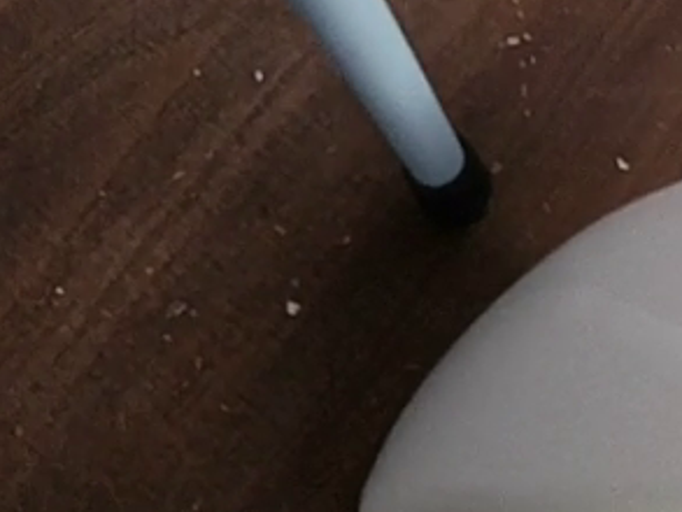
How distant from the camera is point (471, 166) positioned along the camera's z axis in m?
0.18

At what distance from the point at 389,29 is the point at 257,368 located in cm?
8.8

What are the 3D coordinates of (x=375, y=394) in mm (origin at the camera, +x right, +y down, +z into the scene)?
(8, 33, 182)

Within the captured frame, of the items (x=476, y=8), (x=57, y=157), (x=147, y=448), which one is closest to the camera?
(x=147, y=448)

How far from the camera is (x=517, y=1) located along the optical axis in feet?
0.76

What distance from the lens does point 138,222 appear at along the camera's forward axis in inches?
7.59

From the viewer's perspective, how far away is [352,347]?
7.33 inches

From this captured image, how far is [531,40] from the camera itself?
0.23 m

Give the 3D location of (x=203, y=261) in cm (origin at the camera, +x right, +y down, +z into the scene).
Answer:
(-3.4, 0.1, 19.1)

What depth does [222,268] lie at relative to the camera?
0.625 feet

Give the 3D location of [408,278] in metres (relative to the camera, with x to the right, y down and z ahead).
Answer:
(0.017, 0.005, 0.194)

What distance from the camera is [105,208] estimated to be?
0.19m

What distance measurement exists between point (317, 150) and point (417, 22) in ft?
0.18

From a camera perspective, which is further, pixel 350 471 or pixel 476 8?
pixel 476 8

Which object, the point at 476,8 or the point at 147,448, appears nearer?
the point at 147,448

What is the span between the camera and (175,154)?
0.20 metres

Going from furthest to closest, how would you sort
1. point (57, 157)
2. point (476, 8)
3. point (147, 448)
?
point (476, 8), point (57, 157), point (147, 448)

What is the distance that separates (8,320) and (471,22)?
15.5cm

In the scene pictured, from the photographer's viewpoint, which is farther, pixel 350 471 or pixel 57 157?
pixel 57 157

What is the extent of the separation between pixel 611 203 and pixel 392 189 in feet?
0.20

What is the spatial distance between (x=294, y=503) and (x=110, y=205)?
0.09 meters

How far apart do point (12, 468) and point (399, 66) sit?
0.406ft

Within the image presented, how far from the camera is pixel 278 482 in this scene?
6.79 inches
